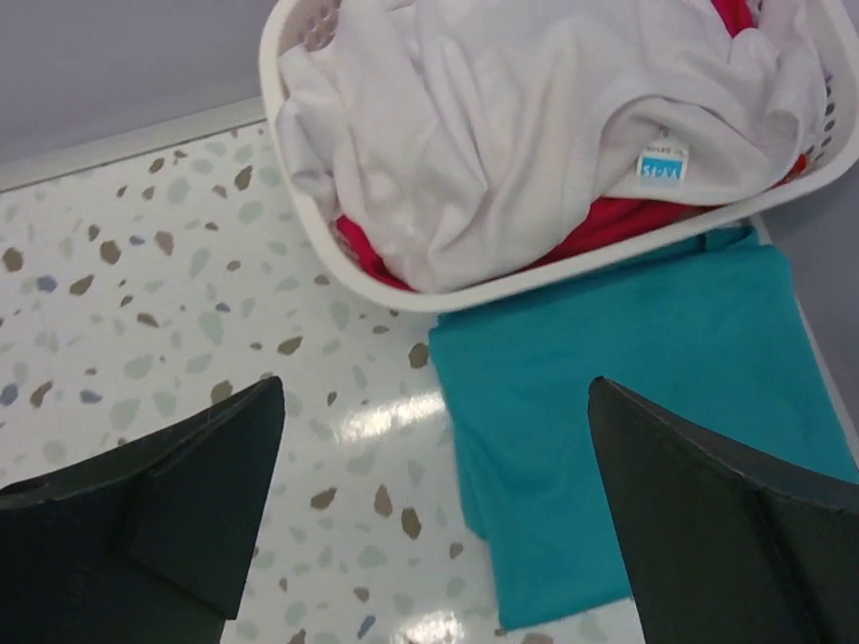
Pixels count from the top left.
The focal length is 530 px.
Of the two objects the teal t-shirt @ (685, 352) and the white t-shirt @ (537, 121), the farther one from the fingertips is the teal t-shirt.
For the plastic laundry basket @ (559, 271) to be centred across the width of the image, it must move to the left.
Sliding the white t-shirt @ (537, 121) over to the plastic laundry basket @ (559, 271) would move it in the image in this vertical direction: down.
